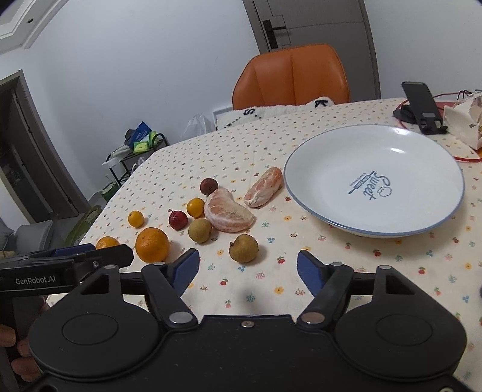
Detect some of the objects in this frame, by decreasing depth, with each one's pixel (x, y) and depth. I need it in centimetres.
clear plastic bag: [199, 125], 160.2 cm
orange leather chair: [301, 75], 74.3 cm
orange fruit: [136, 219], 31.3 cm
black smartphone: [424, 108], 29.6 cm
orange fruit: [195, 207], 28.8 cm
red cherry: [178, 220], 28.0 cm
peeled pomelo segment: [263, 190], 27.0 cm
orange fruit: [105, 241], 25.8 cm
peeled pomelo segment: [226, 215], 25.2 cm
white plate: [374, 181], 23.9 cm
orange fruit: [152, 244], 23.0 cm

